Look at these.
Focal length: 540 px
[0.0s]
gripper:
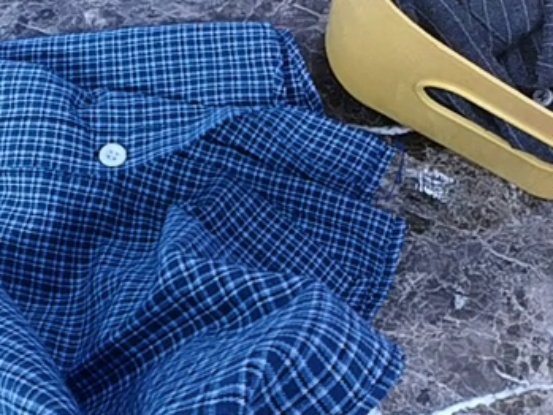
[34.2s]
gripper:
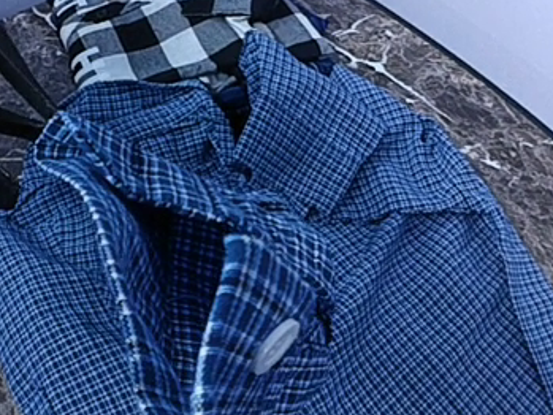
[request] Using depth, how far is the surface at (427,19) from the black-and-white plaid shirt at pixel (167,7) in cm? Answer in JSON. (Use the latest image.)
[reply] {"value_cm": 31.2}
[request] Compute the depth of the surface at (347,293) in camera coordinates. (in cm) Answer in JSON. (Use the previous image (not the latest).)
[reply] {"value_cm": 26.5}
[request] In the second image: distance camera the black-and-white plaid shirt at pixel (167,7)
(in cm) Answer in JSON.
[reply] {"value_cm": 50.7}
